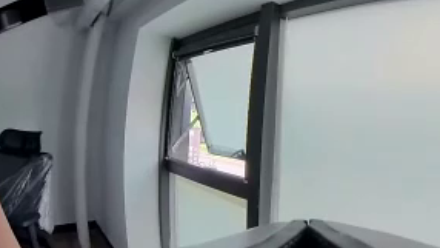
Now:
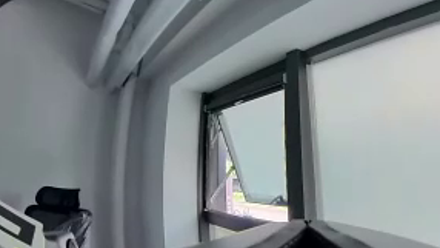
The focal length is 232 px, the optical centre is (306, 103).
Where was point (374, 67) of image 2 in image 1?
[349, 31]
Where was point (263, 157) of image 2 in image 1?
[229, 110]
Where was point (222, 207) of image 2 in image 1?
[183, 156]
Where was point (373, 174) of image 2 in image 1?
[332, 138]
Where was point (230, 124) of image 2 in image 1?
[197, 72]
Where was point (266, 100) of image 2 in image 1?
[236, 52]
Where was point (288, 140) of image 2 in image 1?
[253, 95]
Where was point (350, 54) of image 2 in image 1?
[327, 15]
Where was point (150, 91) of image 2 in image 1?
[118, 32]
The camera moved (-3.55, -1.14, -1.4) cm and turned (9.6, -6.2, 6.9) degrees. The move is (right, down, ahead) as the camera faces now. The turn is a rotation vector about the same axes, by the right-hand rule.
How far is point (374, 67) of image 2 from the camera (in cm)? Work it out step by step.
Match in image 1: (349, 31)
Lens distortion: small
Without the rotation = (349, 31) rotated by (-9.6, 6.2, -6.9) degrees = (367, 65)
Parallax in x = 367 - 374 = -7 px, too small to triangulate
Depth by eye ≈ 95.9 cm
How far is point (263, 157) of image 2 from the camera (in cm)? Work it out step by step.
Match in image 1: (229, 110)
Lens distortion: small
Without the rotation = (229, 110) rotated by (-9.6, 6.2, -6.9) degrees = (258, 156)
Parallax in x = 258 - 263 = -5 px, too small to triangulate
Depth by eye ≈ 148.8 cm
